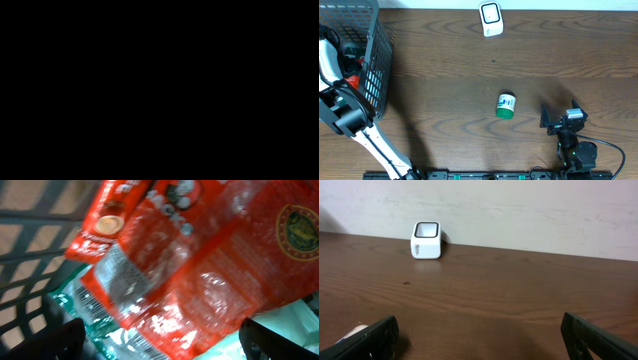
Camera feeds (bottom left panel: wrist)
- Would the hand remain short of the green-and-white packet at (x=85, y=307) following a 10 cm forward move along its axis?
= no
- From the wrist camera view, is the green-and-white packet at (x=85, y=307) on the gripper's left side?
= yes
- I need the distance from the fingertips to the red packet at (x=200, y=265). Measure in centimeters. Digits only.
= 4.3
